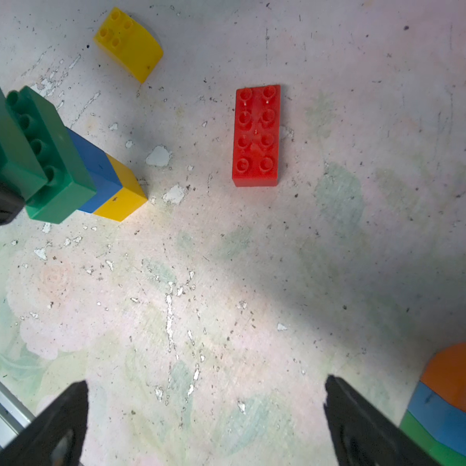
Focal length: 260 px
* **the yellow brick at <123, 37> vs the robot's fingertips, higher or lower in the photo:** higher
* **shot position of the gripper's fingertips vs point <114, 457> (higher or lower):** higher
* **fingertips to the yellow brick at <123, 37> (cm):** left 6.7, then up 13.1, then forward 20.5
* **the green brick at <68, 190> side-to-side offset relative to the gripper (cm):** left 6.8
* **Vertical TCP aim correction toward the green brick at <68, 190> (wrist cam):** up
